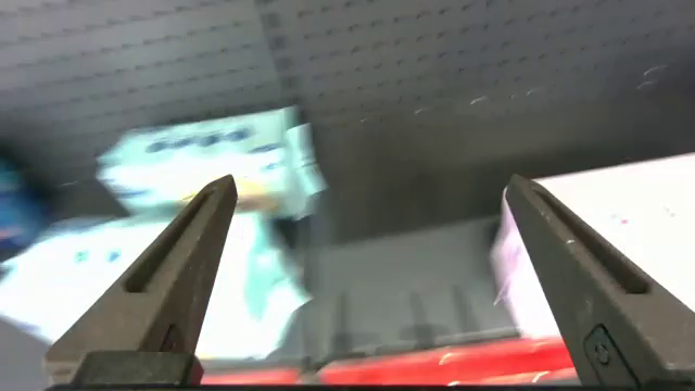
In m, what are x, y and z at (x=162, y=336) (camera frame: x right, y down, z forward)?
(-0.038, 0.028, 0.075)

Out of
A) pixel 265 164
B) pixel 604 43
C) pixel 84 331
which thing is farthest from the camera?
pixel 604 43

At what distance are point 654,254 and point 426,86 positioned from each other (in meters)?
0.309

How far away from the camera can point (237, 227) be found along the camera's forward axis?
0.978 feet

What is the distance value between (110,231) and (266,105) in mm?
235

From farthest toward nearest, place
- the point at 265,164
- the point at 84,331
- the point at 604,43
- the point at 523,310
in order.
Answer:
the point at 604,43 → the point at 265,164 → the point at 523,310 → the point at 84,331

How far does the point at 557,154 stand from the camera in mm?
437

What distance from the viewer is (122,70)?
422 millimetres

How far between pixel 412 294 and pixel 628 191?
0.194 m

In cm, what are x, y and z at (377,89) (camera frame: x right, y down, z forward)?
(4.1, -14.3, 46.1)

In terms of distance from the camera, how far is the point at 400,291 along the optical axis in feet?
1.151

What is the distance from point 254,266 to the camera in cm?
28.0

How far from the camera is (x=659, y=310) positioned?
7.3cm

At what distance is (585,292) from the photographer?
8.4cm

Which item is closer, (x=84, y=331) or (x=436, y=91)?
(x=84, y=331)

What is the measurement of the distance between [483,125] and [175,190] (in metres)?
0.408

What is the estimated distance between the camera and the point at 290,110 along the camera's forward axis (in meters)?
0.426

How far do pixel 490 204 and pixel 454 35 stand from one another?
205mm

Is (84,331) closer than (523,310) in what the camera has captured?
Yes

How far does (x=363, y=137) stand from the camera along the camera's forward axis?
1.659ft

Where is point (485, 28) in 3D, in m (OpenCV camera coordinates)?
(0.166, -0.203, 0.420)

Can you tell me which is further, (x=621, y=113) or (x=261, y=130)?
(x=621, y=113)

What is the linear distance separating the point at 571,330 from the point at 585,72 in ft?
1.601
